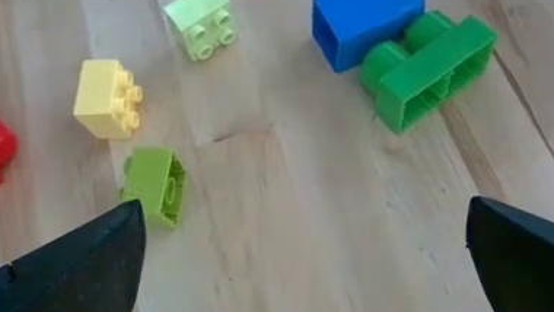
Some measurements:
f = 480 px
Between the blue brick at pixel (x=365, y=10) and the small green brick at pixel (x=153, y=169), the end effector is closest to the small green brick.
Distance from the claw tips to the yellow brick at pixel (x=108, y=96) is estimated at 17 cm.
